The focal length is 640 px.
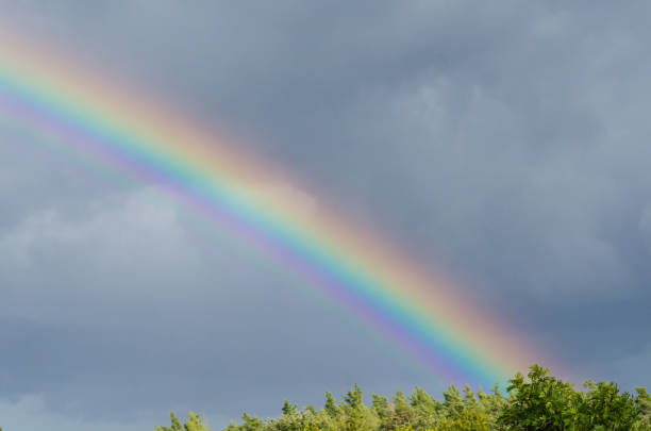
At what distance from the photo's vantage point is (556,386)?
129ft

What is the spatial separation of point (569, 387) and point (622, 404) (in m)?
4.97

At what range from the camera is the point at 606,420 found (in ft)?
120

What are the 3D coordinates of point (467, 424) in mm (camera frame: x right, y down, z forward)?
(15173, 22277, 68500)

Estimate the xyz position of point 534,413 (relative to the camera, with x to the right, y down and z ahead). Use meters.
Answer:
(12.23, 11.57, 37.50)

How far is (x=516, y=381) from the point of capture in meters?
38.0

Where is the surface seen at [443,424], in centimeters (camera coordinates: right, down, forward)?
(1272, 2256, 6938)

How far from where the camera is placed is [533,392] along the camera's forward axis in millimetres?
37500

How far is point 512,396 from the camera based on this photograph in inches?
1559

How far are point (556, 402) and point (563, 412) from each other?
79 centimetres

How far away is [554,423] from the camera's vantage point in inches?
1435

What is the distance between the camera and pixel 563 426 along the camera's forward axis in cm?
3641

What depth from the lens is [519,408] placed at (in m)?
38.5

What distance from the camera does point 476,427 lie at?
224ft

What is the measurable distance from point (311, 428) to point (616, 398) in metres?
47.6
